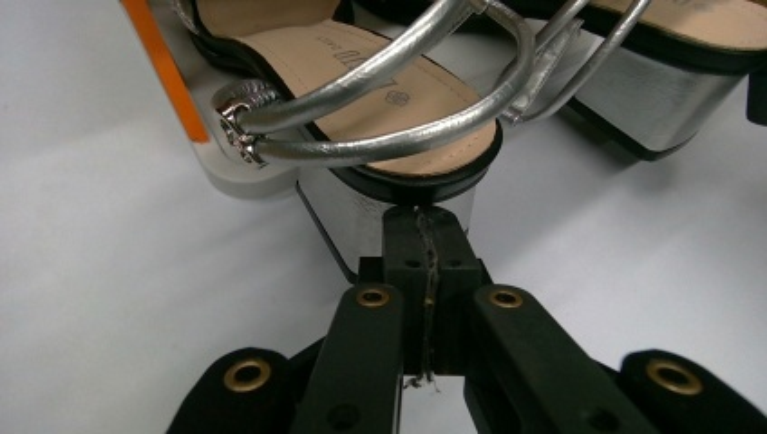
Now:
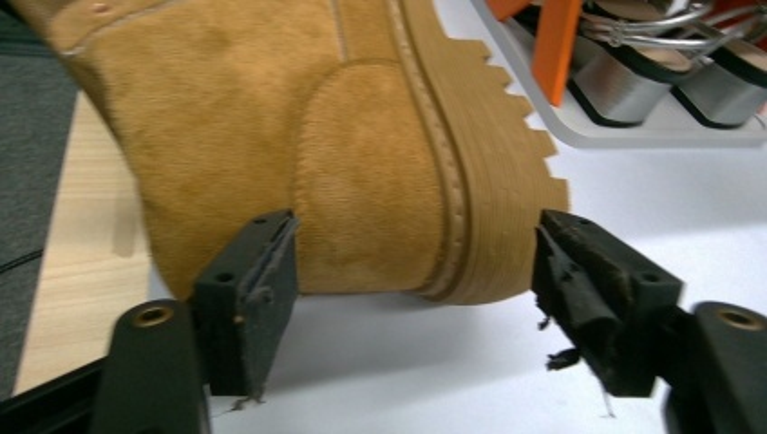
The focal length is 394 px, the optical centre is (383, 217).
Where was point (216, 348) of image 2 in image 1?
on the gripper
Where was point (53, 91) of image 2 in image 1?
out of view
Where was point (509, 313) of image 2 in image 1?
out of view
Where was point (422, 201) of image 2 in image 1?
out of view
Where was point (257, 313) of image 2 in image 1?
on the gripper
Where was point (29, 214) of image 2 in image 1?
out of view
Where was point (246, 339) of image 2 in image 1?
on the gripper
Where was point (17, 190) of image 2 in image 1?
out of view
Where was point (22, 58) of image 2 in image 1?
out of view
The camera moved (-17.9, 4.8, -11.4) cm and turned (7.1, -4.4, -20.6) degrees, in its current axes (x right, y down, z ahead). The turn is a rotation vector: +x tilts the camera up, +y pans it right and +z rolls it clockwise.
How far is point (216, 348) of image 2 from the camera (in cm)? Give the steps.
In image 1: it moves with the camera, so can't triangulate
Depth: about 6.8 cm
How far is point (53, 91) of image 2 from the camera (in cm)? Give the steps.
In image 1: out of view, so can't triangulate
Depth: about 96.1 cm
